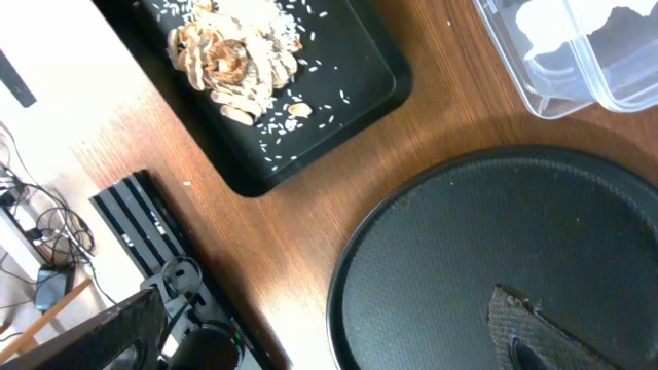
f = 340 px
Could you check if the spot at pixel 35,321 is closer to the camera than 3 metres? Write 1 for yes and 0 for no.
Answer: 1
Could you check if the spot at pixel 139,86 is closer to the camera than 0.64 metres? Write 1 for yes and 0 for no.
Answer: 1
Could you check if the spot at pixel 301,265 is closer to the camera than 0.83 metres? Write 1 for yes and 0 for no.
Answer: 1
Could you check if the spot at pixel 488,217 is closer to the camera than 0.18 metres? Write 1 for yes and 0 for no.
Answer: 0
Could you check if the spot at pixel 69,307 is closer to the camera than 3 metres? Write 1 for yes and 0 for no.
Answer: 1
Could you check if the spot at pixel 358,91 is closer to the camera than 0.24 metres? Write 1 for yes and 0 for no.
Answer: 0
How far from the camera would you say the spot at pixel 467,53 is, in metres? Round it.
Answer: 0.30
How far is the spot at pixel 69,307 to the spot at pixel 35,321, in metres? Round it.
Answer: 0.10
